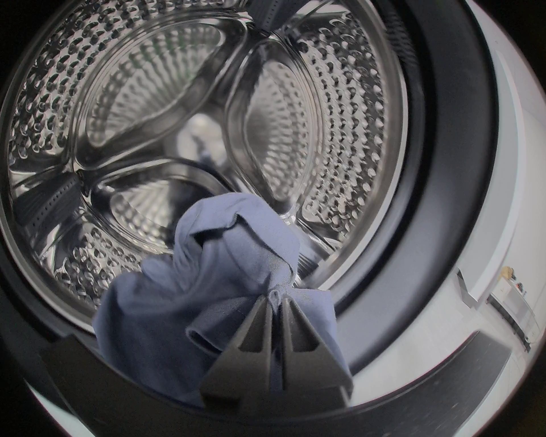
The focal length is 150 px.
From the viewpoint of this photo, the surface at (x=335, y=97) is 0.217 m away.
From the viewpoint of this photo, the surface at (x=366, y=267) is 0.110 m away.
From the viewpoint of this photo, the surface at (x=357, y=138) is 0.220 m away.
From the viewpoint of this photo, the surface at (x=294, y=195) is 0.360 m away.
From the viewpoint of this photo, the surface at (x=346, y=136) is 0.239 m away.
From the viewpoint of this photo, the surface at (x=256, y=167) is 0.266 m away.
